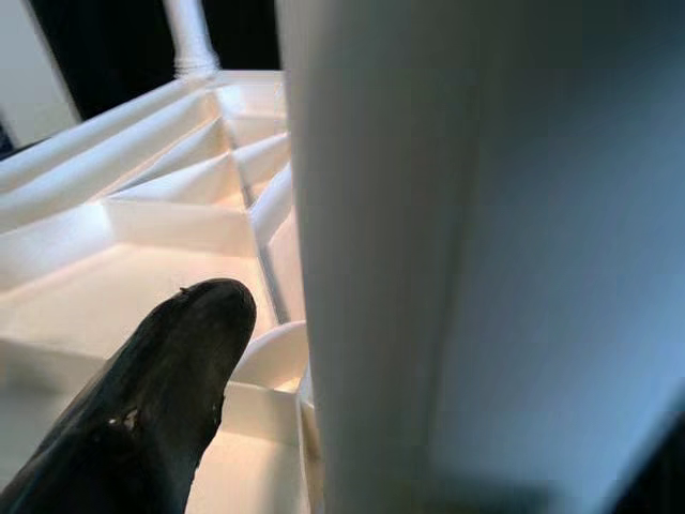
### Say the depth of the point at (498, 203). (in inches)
2.2 inches

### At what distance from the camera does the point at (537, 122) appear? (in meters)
0.038 meters

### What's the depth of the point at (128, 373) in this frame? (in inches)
2.5 inches

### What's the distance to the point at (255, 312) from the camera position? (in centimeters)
10.2 centimeters

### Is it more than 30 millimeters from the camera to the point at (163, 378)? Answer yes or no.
yes

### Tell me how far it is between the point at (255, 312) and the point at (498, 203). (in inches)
2.6 inches

